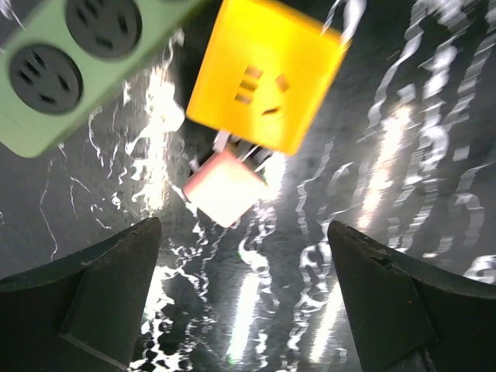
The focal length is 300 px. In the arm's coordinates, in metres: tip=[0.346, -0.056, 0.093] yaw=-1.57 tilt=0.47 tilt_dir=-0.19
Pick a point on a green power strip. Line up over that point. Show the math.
Green power strip: pixel (29, 131)
Going straight down, the gripper lands at: (238, 186)
Offset right in the picture ≈ -0.118 m
Offset up in the picture ≈ 0.039 m
Picture right, in the arm's axes = (cos(yaw), sin(yaw)) = (cos(-1.57), sin(-1.57)) = (0.001, -1.000)
Picture up, in the arm's axes = (-sin(yaw), cos(yaw)) = (1.000, 0.001)
Move = offset right × picture right + offset up × picture up = -0.118 × (0.001, -1.000) + 0.039 × (1.000, 0.001) = (0.039, 0.118) m
Target = tip + move = (0.346, -0.056) + (0.039, 0.118) = (0.385, 0.062) m
Distance to move = √(0.039² + 0.118²) = 0.124 m
Lined up to begin with (within 0.02 m)? 0.124 ≥ 0.02, so no
